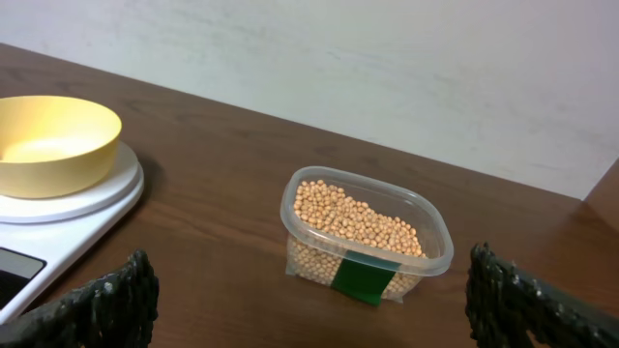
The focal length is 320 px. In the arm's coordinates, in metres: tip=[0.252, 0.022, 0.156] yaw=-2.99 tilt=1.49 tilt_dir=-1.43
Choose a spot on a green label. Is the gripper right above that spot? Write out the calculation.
Green label: at (362, 279)
Where the gripper would land: below the image
Gap right in the image ≈ 0.077 m
Gap up in the image ≈ 0.131 m
Image right, in the arm's axes = (cos(yaw), sin(yaw)) = (cos(-2.99), sin(-2.99)) = (-0.989, -0.151)
Image up, in the arm's axes = (-sin(yaw), cos(yaw)) = (0.151, -0.989)
Move = gap right × image right + gap up × image up = 0.077 × (-0.989, -0.151) + 0.131 × (0.151, -0.989) = (-0.056, -0.141) m
Target = tip + move = (0.252, 0.022) + (-0.056, -0.141) = (0.196, -0.119) m
Distance to move = √((-0.056)² + (-0.141)²) = 0.152 m
Lined up (within 0.02 m)? 0.152 ≥ 0.02, so no
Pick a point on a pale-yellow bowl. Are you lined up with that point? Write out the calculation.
Pale-yellow bowl: at (59, 130)
Where the gripper would land: below the image
Gap right in the image ≈ -0.235 m
Gap up in the image ≈ 0.222 m
Image right, in the arm's axes = (cos(yaw), sin(yaw)) = (cos(-2.99), sin(-2.99)) = (-0.989, -0.151)
Image up, in the arm's axes = (-sin(yaw), cos(yaw)) = (0.151, -0.989)
Move = gap right × image right + gap up × image up = -0.235 × (-0.989, -0.151) + 0.222 × (0.151, -0.989) = (0.266, -0.184) m
Target = tip + move = (0.252, 0.022) + (0.266, -0.184) = (0.518, -0.162) m
Distance to move = √(0.266² + (-0.184)²) = 0.323 m
Lined up (within 0.02 m)? 0.323 ≥ 0.02, so no
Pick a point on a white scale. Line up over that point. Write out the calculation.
White scale: at (52, 227)
Where the gripper would land: below the image
Gap right in the image ≈ -0.189 m
Gap up in the image ≈ 0.134 m
Image right, in the arm's axes = (cos(yaw), sin(yaw)) = (cos(-2.99), sin(-2.99)) = (-0.989, -0.151)
Image up, in the arm's axes = (-sin(yaw), cos(yaw)) = (0.151, -0.989)
Move = gap right × image right + gap up × image up = -0.189 × (-0.989, -0.151) + 0.134 × (0.151, -0.989) = (0.207, -0.104) m
Target = tip + move = (0.252, 0.022) + (0.207, -0.104) = (0.459, -0.082) m
Distance to move = √(0.207² + (-0.104)²) = 0.232 m
Lined up to begin with (within 0.02 m)? 0.232 ≥ 0.02, so no
